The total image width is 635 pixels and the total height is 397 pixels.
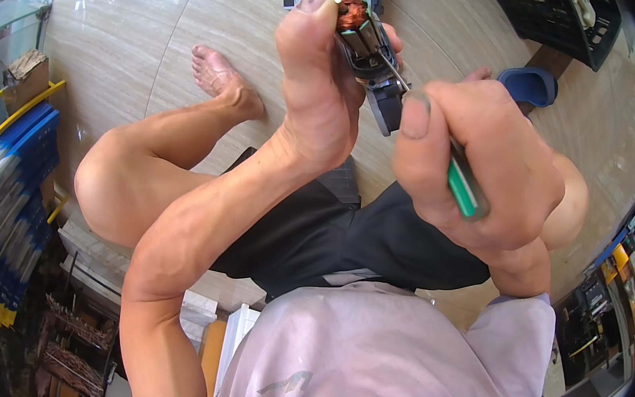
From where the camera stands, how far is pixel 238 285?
149.1cm

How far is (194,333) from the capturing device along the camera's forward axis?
4.112ft

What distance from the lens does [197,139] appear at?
1.060ft

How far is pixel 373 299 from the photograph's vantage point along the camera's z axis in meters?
0.297

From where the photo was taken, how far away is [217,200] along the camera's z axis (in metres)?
0.177

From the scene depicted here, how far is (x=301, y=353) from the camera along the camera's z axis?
184 mm

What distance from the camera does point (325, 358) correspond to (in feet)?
0.642

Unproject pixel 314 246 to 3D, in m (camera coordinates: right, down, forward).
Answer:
(-0.004, 0.076, 0.380)

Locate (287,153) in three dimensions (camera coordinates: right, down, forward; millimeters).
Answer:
(-20, -30, 160)

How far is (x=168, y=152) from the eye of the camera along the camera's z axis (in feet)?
0.891

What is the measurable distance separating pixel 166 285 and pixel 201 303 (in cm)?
126.8

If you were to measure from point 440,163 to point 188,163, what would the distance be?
0.338 m

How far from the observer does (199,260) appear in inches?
7.81

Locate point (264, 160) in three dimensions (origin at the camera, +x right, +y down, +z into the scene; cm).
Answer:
(-3.7, -2.6, 16.5)

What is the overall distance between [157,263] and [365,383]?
21.9cm
